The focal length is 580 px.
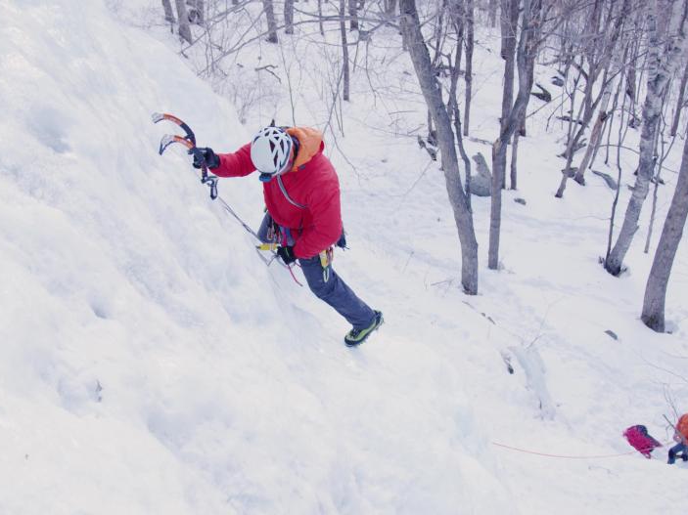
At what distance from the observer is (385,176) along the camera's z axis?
1436 centimetres

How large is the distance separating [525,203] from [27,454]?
14.4 metres

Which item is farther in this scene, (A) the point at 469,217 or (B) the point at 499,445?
(A) the point at 469,217

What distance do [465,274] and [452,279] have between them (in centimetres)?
43

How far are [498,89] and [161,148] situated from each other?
64.3 ft

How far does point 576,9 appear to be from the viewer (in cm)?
1006

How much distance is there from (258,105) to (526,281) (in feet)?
25.8

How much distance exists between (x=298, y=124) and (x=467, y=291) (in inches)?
284

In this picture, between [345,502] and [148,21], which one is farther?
[148,21]

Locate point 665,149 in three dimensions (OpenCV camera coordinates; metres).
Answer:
(12.23, -4.14, 22.15)

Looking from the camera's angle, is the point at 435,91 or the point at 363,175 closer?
the point at 435,91

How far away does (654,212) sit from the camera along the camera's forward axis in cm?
1441

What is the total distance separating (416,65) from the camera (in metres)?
7.55

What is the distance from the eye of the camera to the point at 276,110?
1466cm

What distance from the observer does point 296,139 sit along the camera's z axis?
375 cm

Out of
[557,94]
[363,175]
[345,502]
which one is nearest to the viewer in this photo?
[345,502]

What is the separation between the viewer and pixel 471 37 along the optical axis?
46.5ft

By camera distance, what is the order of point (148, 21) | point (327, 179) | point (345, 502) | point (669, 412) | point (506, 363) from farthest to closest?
point (148, 21) > point (669, 412) > point (506, 363) > point (327, 179) > point (345, 502)

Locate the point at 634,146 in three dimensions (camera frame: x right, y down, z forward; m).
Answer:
(10.22, -3.93, 20.44)

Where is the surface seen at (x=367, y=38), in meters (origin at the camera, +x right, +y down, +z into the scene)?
(0.25, -2.32, 6.13)

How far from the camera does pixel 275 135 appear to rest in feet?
12.0

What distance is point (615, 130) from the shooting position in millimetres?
22015

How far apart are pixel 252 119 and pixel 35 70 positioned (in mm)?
11086
